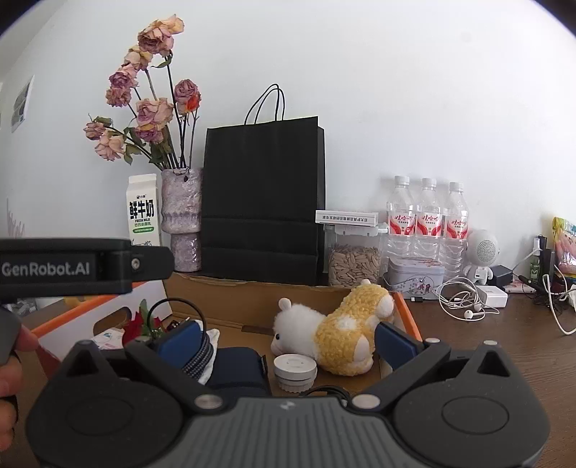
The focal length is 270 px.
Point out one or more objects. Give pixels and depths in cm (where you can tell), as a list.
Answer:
- navy pouch [237,367]: 22.1 cm
- braided cable [200,354]
- white round puck [295,367]: 23.0 cm

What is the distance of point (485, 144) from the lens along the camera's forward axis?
0.452m

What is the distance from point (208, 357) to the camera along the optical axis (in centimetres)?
20.0

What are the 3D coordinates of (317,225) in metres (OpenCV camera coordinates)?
(0.052, -0.063, 0.486)

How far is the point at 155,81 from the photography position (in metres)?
0.610

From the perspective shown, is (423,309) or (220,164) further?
(220,164)

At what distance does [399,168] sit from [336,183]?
0.145 metres

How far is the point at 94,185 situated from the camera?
76.5 centimetres

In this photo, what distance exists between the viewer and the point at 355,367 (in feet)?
0.747

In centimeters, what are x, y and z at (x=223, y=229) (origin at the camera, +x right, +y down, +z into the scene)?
(-13.6, -6.4, 54.4)

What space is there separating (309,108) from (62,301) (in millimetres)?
672

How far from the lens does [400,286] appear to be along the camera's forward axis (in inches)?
17.58

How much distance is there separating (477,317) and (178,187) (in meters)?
0.635

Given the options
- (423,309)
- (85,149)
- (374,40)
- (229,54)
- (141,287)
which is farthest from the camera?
(85,149)

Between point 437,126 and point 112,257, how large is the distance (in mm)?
631

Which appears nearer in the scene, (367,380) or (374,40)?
(367,380)

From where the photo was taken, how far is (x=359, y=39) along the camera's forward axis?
46.2 centimetres

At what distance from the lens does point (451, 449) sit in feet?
0.114
